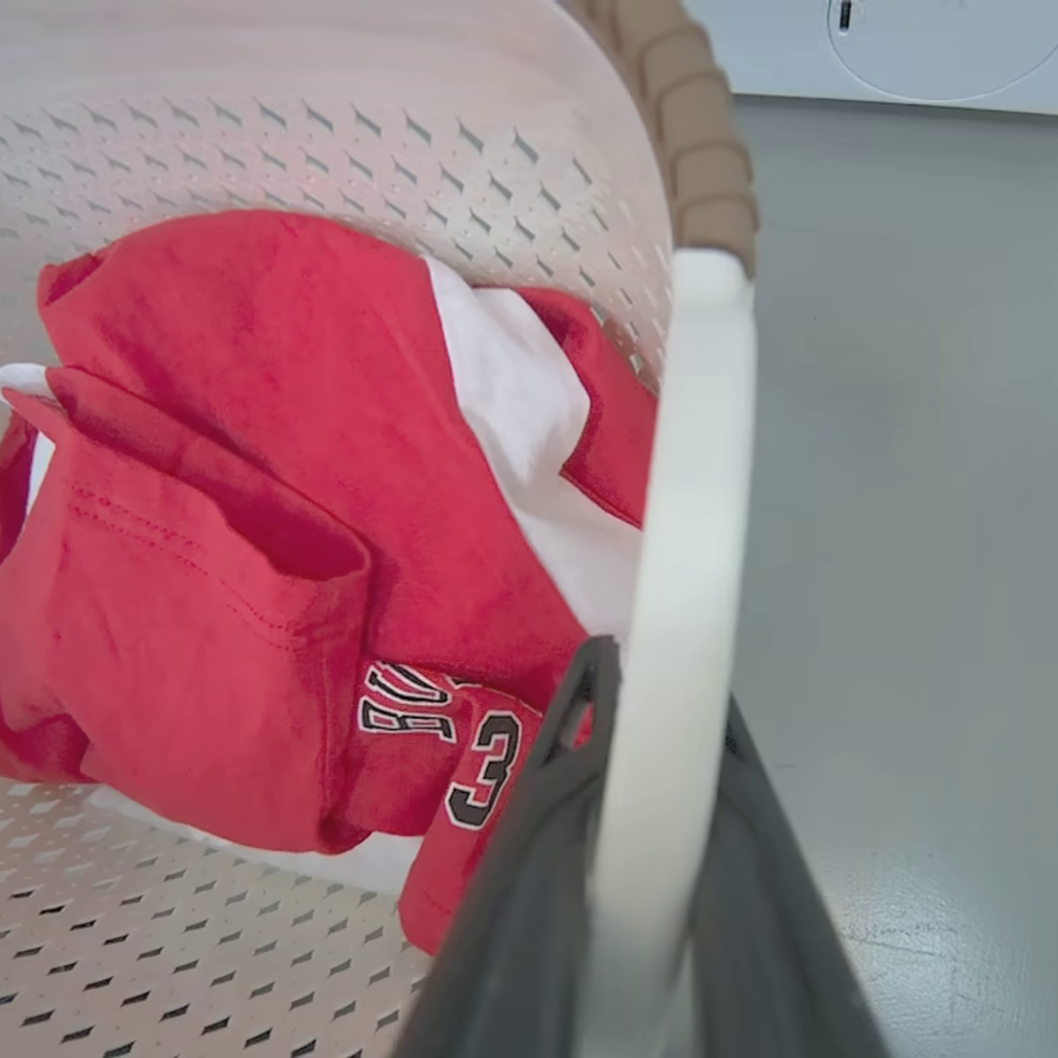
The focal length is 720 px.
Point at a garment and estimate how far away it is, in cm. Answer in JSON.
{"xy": [268, 560], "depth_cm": 15.9}
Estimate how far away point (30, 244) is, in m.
0.202
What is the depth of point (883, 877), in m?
0.216
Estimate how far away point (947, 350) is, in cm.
21.9
